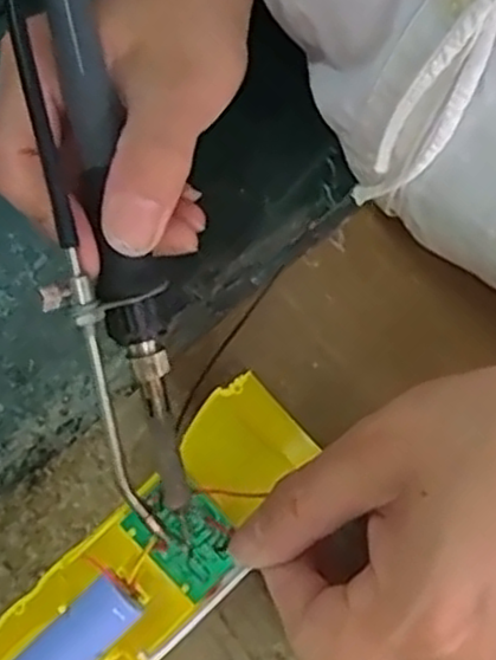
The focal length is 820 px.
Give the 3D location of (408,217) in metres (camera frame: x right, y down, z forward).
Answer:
(0.054, -0.039, 0.276)

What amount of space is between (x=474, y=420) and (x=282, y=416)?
72 mm

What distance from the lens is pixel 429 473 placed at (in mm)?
225

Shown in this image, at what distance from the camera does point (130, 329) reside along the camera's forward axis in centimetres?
23.7

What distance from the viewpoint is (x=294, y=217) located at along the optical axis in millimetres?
325

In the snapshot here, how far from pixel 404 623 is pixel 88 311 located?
0.377 ft

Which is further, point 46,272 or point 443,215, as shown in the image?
point 46,272

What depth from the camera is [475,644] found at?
0.708ft

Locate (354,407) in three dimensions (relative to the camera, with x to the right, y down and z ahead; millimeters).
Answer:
(38, 26, 296)

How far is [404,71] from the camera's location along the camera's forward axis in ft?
0.76

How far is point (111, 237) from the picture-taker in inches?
8.81

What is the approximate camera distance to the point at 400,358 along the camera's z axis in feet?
0.97

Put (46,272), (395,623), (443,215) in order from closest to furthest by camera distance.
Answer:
1. (395,623)
2. (443,215)
3. (46,272)

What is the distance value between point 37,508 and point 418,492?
0.457ft

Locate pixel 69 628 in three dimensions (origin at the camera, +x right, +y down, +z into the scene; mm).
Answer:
(-54, 89, 259)

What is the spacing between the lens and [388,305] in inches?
11.89

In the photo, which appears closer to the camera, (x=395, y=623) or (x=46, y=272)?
(x=395, y=623)

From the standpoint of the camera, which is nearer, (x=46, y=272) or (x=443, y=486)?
(x=443, y=486)

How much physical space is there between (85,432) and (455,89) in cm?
17.6

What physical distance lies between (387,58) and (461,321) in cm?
10.2

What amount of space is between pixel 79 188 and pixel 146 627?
0.14 m

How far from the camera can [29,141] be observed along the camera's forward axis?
22.4 centimetres

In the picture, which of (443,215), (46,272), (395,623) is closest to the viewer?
(395,623)
